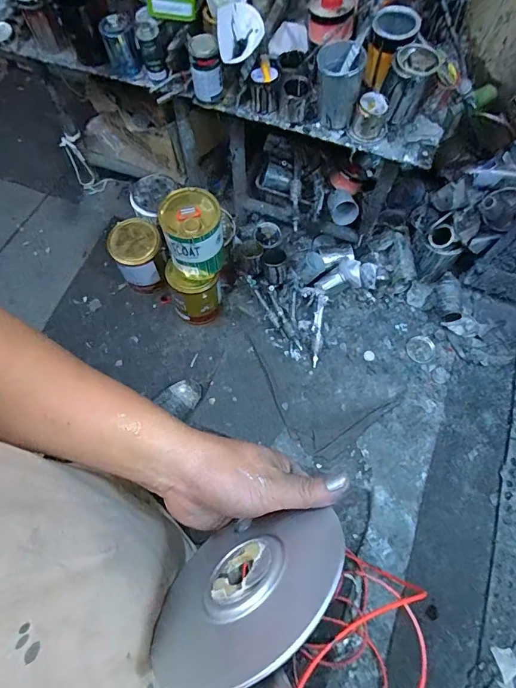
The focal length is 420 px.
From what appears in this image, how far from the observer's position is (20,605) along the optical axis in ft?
0.652

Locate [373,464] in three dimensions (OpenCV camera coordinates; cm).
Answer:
(34.9, 36.3, 126.3)

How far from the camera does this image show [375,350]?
1.396 m

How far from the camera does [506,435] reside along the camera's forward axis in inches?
50.29

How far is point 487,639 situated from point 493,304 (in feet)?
3.184

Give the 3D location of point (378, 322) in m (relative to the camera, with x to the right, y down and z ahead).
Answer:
(0.409, -0.072, 1.423)

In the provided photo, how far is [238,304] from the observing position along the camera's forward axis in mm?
1426

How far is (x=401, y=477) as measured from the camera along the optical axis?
125.6cm

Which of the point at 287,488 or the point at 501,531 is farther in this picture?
the point at 501,531

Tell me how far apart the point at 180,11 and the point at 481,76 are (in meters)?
0.848

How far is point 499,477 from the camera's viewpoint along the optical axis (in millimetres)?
1237

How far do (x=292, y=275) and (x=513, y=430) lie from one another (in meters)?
0.837

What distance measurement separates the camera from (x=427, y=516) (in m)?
1.213

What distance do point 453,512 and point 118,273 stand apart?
130.0 cm

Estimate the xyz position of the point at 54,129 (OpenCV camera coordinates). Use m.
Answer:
(-0.754, -0.792, 1.547)

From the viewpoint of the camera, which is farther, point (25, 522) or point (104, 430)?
point (104, 430)

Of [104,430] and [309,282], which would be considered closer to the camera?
[104,430]

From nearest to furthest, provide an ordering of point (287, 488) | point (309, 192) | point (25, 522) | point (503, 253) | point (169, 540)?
1. point (25, 522)
2. point (287, 488)
3. point (169, 540)
4. point (503, 253)
5. point (309, 192)

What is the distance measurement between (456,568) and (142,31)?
1589mm

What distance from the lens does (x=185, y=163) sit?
1.367 meters

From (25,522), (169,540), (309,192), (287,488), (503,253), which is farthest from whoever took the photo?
(309,192)

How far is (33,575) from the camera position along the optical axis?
213 mm

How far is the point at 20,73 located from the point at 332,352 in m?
1.725
